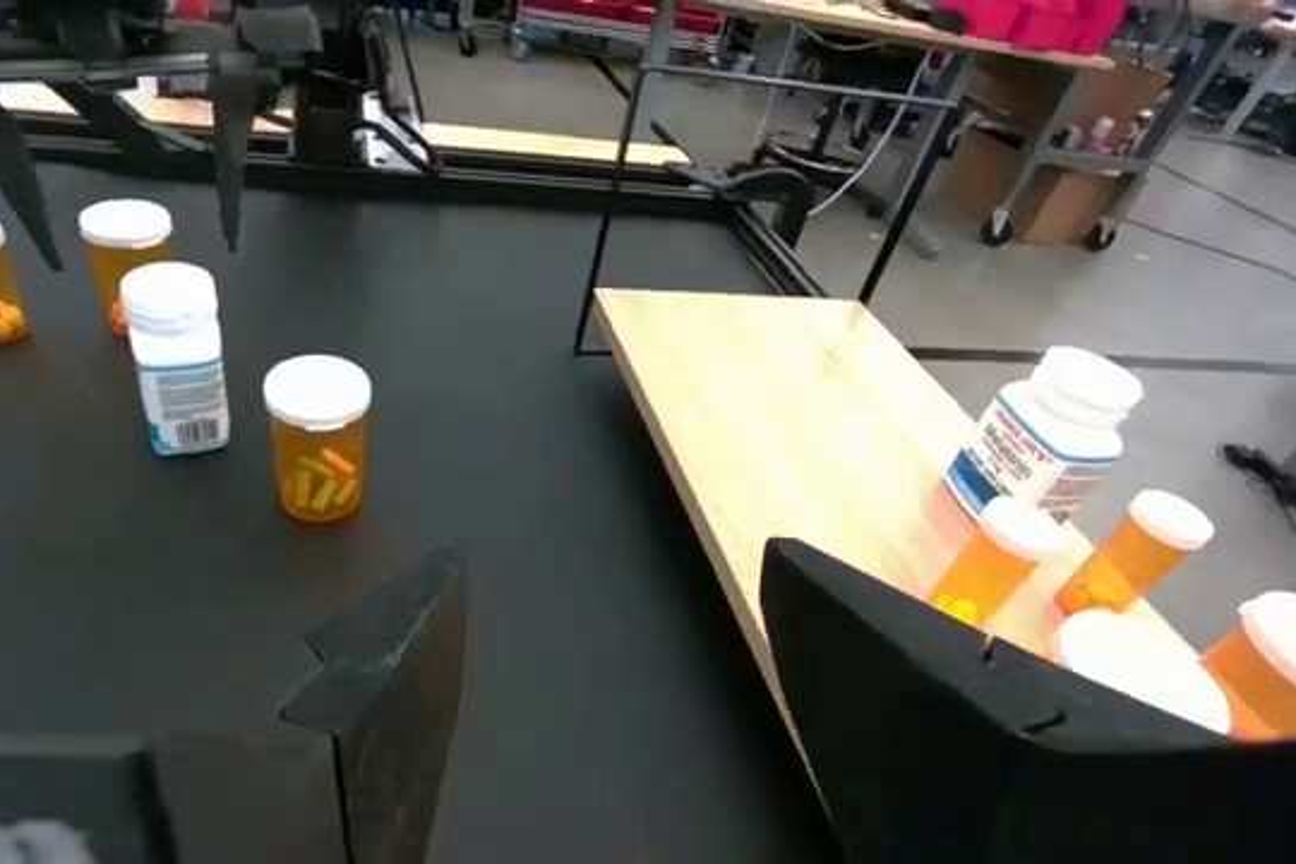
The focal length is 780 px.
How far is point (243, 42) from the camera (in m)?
0.327
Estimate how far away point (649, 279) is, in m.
0.604
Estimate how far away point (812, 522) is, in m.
0.352
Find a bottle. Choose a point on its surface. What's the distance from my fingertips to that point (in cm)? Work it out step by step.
Where the fingertips would meet: pixel (615, 569), depth ≈ 10.9 cm
Bottle: pixel (169, 286), depth ≈ 34.4 cm
Forward = object depth − fingertip depth = 34.4 − 10.9 = 23.5 cm
Right of the fingertips ≈ -17.5 cm
Down from the fingertips ≈ -8.5 cm
Distance = √(forward² + right² + down²) = √(23.5² + (-17.5)² + (-8.5)²) = 30.5 cm
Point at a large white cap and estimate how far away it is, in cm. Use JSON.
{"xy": [1114, 646], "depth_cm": 23.3}
